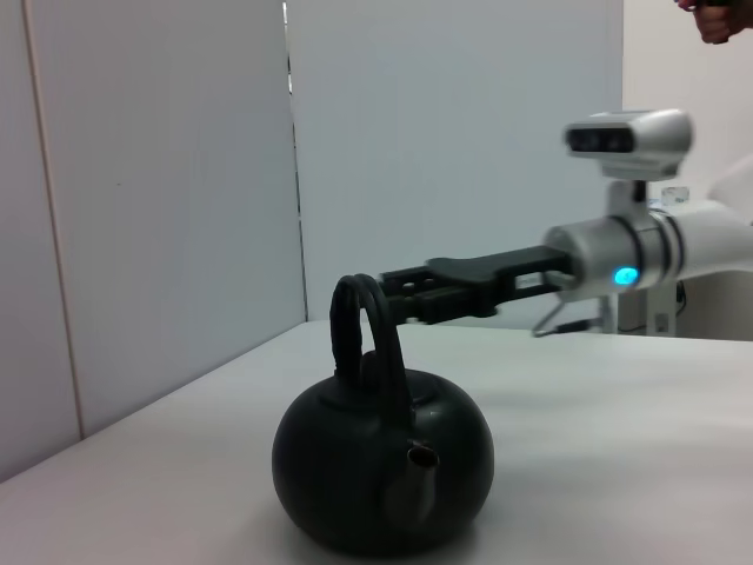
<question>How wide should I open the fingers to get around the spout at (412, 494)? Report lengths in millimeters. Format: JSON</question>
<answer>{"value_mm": 22}</answer>
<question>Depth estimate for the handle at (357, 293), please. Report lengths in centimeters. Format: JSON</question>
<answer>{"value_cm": 42.7}</answer>
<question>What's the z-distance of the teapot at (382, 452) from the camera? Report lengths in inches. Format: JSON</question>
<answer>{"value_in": 14.9}</answer>
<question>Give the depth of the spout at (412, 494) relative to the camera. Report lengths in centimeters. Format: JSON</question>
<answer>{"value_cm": 37.2}</answer>
